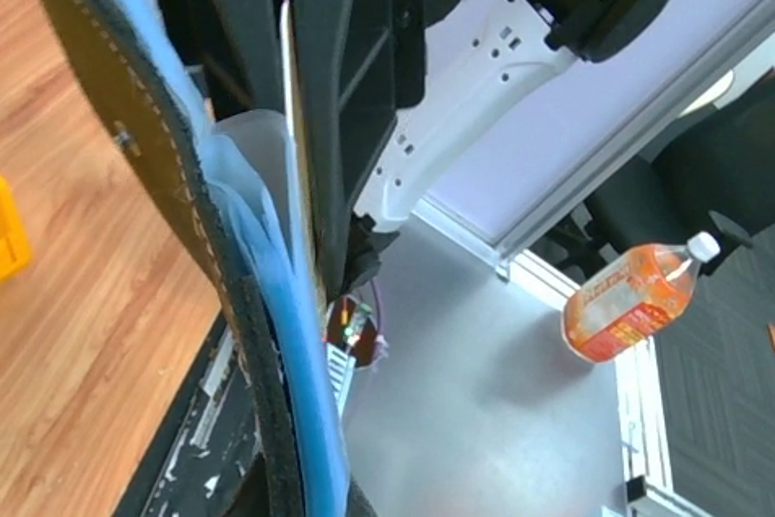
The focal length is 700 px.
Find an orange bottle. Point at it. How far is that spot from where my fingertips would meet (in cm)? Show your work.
Where the fingertips would meet: pixel (304, 449), depth ≈ 14.9 cm
Orange bottle: pixel (632, 298), depth ≈ 82.4 cm
Forward = object depth - fingertip depth = 82.4 - 14.9 = 67.5 cm
Right of the fingertips ≈ 38.4 cm
Down from the fingertips ≈ -9.3 cm
Distance = √(forward² + right² + down²) = √(67.5² + 38.4² + (-9.3)²) = 78.2 cm
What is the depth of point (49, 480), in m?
0.485
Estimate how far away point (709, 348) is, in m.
3.009
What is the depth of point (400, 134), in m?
0.541
